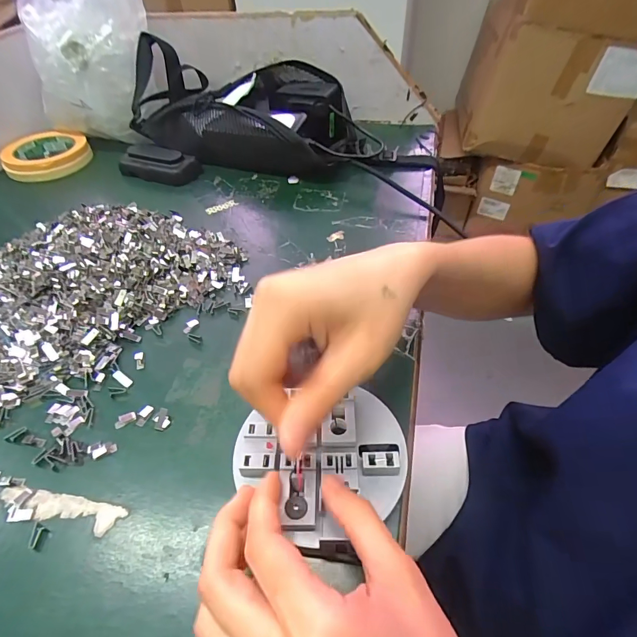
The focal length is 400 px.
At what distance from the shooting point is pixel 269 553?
0.157 m

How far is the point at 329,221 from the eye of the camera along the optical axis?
42.6 centimetres

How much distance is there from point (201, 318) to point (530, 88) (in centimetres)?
120.7

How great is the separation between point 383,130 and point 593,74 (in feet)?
3.088

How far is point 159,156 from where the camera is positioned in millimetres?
503

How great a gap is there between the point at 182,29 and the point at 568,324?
60.1cm

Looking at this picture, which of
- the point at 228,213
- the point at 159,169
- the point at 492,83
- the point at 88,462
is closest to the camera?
the point at 88,462

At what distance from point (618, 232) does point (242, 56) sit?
0.543 m

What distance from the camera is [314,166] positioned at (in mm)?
481

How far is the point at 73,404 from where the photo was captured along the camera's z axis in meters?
0.284

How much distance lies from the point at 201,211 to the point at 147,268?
12.2cm

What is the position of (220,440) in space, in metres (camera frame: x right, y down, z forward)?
(-0.065, 0.081, 0.262)

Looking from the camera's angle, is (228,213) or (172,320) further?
(228,213)

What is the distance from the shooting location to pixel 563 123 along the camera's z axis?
3.936 ft

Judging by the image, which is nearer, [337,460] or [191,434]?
[337,460]

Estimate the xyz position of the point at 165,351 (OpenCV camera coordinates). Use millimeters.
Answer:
(-123, 27, 317)

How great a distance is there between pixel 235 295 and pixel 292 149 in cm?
20.8

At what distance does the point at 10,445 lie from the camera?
266mm

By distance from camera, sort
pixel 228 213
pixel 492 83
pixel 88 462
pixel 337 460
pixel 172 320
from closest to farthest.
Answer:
pixel 337 460 → pixel 88 462 → pixel 172 320 → pixel 228 213 → pixel 492 83

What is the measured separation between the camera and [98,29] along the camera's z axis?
49.1 cm

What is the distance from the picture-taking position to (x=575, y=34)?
1027mm

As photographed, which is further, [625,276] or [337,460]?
[625,276]

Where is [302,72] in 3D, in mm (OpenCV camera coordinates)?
(-21, -320, 515)
